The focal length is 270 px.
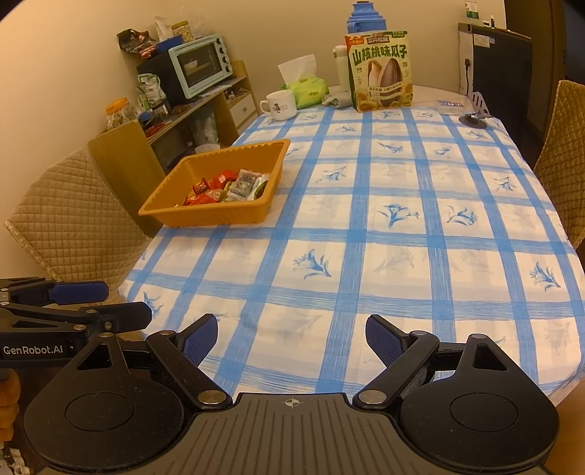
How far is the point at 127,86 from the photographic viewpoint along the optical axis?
1033mm

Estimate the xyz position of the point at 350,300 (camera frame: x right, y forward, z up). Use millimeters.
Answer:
(72, 331, -60)

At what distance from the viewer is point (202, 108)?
50.74 inches

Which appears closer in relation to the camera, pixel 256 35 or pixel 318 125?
pixel 318 125

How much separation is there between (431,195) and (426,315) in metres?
0.235

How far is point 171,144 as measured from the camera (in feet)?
4.685

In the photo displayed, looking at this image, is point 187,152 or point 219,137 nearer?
point 187,152

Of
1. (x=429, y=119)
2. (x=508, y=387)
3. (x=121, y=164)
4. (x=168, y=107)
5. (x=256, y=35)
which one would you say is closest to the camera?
(x=508, y=387)

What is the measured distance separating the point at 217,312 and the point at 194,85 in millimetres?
1274

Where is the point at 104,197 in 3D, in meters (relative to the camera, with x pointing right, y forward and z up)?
(-0.755, 0.898, 0.223)

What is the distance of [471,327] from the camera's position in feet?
0.870

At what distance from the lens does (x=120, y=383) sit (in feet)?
0.180

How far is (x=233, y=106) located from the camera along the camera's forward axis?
4.401 feet

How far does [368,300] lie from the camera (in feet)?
1.067

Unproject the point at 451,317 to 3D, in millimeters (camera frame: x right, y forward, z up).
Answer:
(191, 281, -78)

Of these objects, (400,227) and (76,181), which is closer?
(400,227)

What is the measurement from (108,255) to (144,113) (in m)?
0.657

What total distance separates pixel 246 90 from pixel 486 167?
1460 millimetres

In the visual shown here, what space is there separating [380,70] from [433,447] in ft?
2.741

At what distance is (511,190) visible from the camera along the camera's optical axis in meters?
0.393

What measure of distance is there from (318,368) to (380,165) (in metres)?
0.408

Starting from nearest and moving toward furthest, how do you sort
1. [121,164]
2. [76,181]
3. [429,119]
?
[429,119] < [76,181] < [121,164]

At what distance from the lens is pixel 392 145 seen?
1.834 ft
